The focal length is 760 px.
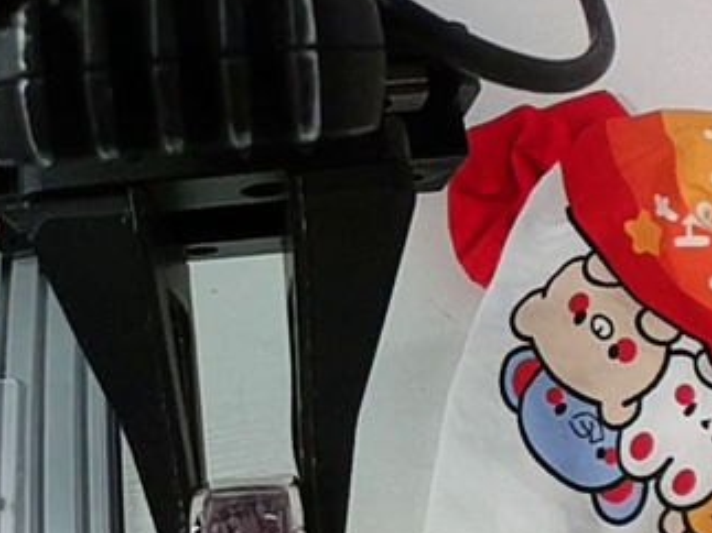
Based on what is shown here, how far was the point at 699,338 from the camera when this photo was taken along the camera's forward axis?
354 mm

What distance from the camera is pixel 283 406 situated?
45.1cm

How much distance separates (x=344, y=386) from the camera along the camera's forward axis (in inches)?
5.43

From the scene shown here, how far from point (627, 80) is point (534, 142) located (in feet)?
0.428

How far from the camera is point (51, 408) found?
446 mm

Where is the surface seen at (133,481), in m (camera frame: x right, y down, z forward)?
(-0.131, 0.131, 0.433)

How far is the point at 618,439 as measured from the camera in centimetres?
36.2

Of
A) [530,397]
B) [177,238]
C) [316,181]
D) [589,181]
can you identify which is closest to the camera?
[316,181]

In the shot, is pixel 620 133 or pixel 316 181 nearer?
pixel 316 181

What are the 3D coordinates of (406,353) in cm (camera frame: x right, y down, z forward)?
(3.1, 5.3, 46.5)

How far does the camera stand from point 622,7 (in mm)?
602

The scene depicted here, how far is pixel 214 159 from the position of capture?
5.09 inches

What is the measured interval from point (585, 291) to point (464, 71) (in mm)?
271

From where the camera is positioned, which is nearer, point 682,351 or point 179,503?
point 179,503

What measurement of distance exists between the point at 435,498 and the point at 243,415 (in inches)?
4.99

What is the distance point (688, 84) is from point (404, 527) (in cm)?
39.9

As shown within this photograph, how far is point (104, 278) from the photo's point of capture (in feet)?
0.422

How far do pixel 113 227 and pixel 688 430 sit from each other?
0.310 metres

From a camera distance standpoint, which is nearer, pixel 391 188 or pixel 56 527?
pixel 391 188

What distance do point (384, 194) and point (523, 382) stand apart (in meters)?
0.290

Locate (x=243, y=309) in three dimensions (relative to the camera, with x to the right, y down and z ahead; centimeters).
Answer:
(-7.2, 2.8, 48.4)

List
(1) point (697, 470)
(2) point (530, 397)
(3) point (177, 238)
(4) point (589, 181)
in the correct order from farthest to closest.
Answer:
(4) point (589, 181) → (2) point (530, 397) → (1) point (697, 470) → (3) point (177, 238)

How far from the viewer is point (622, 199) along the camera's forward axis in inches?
16.53
